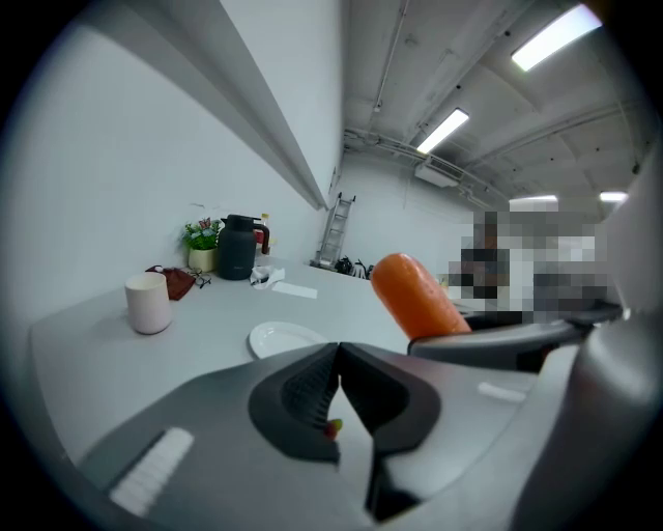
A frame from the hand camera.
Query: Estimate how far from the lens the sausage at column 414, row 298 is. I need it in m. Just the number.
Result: 0.10
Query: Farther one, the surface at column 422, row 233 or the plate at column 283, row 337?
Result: surface at column 422, row 233
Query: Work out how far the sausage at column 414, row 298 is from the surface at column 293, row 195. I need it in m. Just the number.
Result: 1.60
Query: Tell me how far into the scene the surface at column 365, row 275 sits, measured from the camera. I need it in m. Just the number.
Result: 3.34
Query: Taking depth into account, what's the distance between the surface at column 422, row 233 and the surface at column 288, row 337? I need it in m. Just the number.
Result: 4.13
